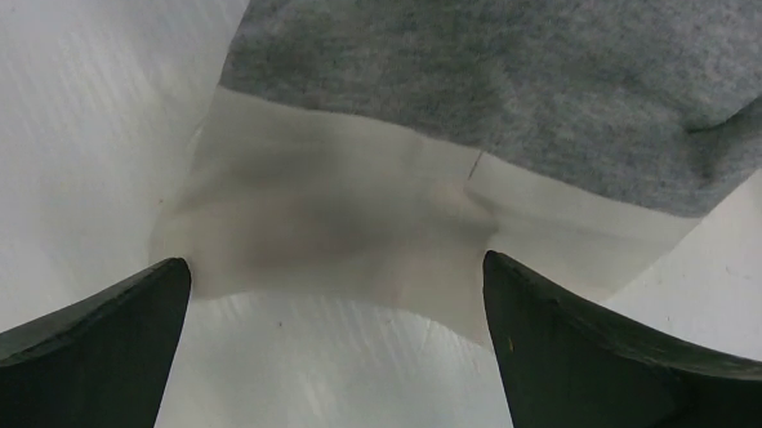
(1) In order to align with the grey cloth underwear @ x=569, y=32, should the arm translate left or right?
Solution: right
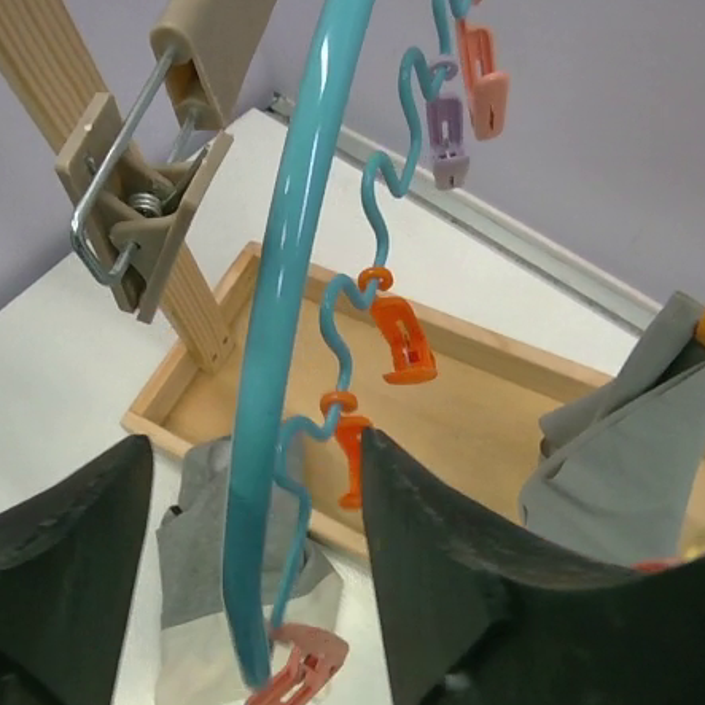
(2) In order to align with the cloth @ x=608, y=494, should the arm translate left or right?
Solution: right
